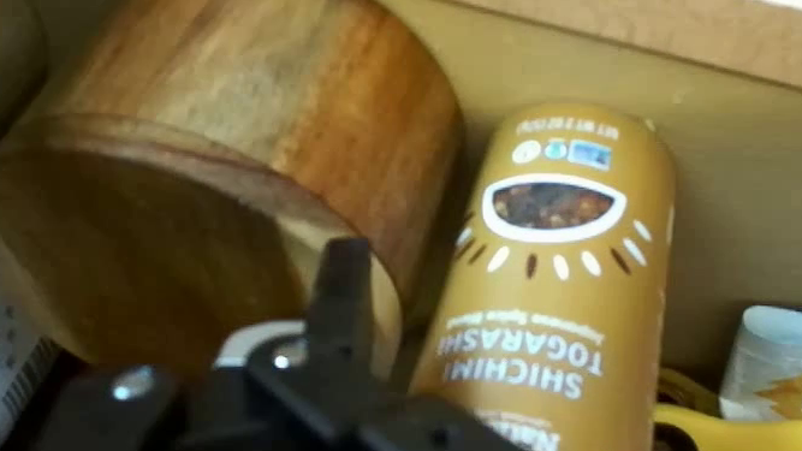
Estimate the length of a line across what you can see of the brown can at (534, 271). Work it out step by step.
True size ~ 4.4 cm
Endpoints: (455, 246), (663, 314)
Size in the image = sqrt((663 - 455)**2 + (314 - 246)**2) = 219 px
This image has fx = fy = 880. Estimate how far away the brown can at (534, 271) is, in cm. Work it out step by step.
Depth = focal length * true size / size in the image = 880 * 4.4 / 219 = 17.7 cm
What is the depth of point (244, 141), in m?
0.156
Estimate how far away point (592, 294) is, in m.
0.163
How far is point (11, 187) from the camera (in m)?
0.166
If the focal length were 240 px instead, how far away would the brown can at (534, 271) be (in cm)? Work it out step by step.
Depth = focal length * true size / size in the image = 240 * 4.4 / 219 = 4.8 cm
